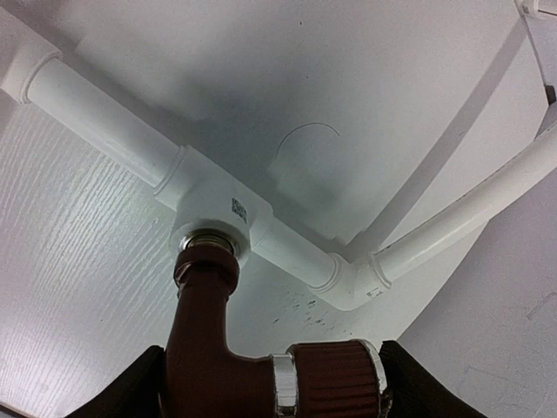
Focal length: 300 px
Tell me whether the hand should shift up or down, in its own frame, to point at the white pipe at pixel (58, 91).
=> up
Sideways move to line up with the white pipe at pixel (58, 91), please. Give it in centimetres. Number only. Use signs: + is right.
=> -10.6
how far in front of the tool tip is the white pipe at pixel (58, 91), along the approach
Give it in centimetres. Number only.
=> 6.5
